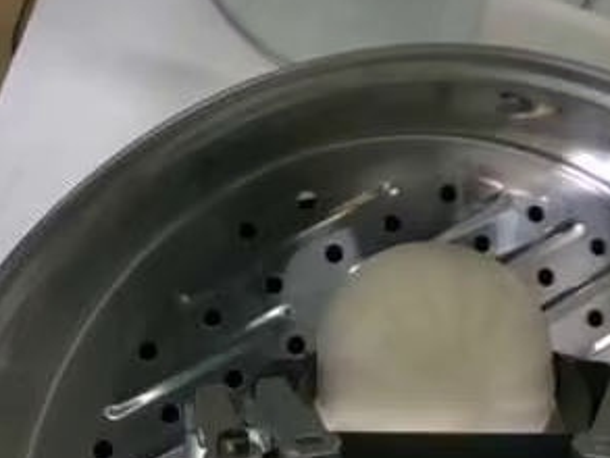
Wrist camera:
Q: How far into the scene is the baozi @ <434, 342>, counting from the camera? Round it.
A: ~22 centimeters
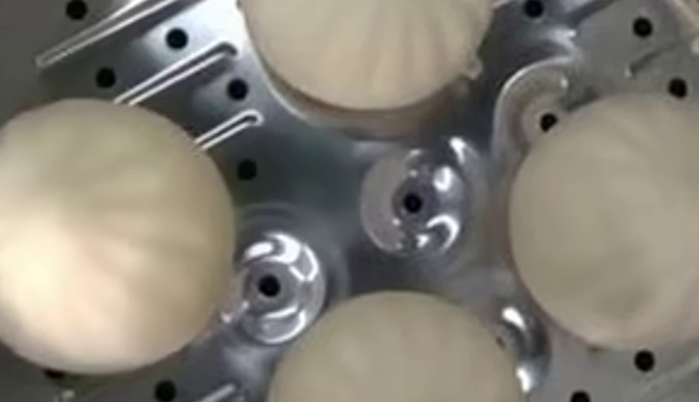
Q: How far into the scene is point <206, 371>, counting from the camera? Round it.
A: ~24 centimeters
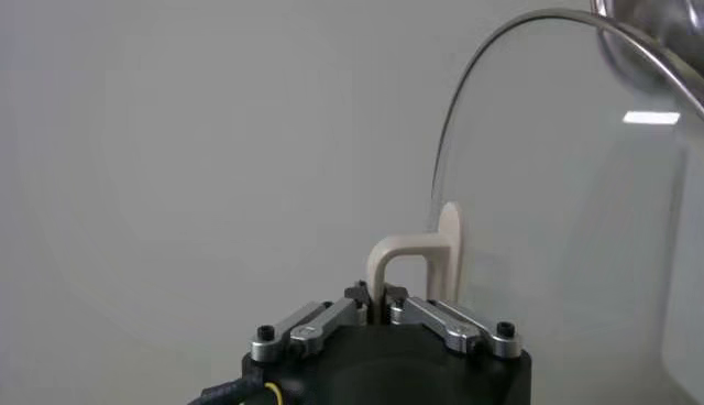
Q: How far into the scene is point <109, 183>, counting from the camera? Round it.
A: ~68 centimeters
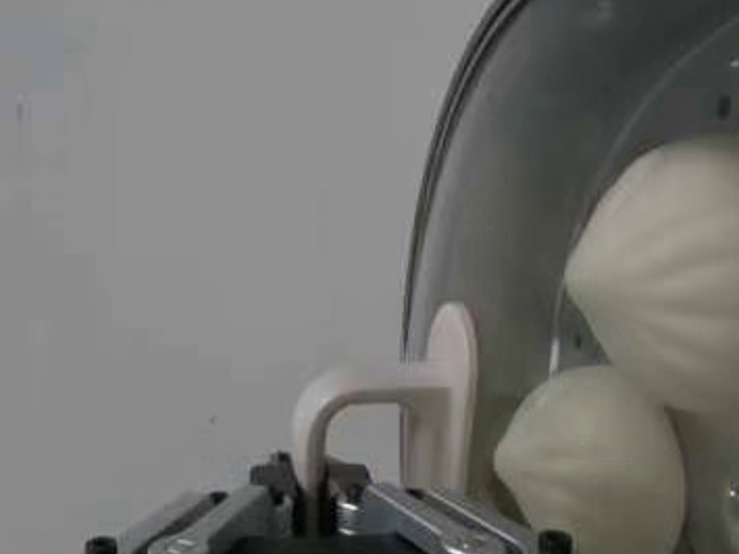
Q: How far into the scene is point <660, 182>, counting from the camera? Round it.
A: ~21 centimeters
